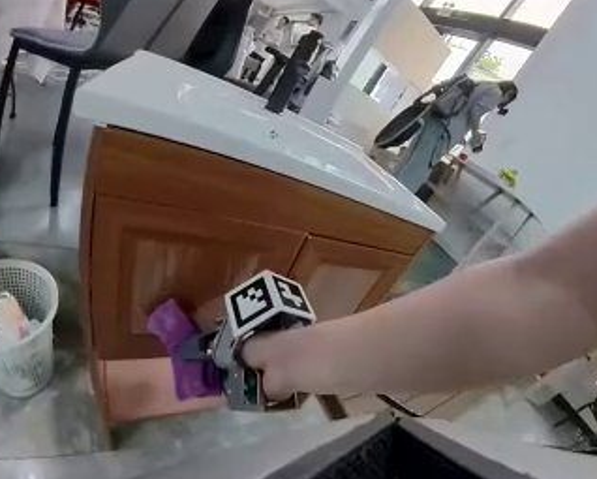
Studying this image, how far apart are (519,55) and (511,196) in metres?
2.455

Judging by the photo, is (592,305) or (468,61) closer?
(592,305)

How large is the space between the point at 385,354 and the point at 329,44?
6.556m

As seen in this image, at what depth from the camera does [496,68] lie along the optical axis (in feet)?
9.161

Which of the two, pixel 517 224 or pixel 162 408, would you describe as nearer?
pixel 162 408

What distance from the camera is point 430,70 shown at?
3.101 metres

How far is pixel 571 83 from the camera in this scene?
1766 millimetres

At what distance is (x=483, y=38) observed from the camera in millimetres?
2952

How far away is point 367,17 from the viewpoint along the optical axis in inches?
179.95

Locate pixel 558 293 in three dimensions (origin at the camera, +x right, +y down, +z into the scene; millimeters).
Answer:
(189, 36, 147)

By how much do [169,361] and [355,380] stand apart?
716 millimetres

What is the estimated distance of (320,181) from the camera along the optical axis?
414 mm

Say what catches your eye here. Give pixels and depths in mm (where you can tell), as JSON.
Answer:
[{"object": "white waste bin", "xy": [6, 325]}, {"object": "cloth", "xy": [192, 380], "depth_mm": 374}]

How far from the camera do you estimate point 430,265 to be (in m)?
1.953

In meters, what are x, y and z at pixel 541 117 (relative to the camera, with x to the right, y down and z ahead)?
(2.235, -1.318, 2.014)

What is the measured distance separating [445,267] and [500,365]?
220.2cm

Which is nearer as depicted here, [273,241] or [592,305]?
[592,305]

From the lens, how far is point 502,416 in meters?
1.223
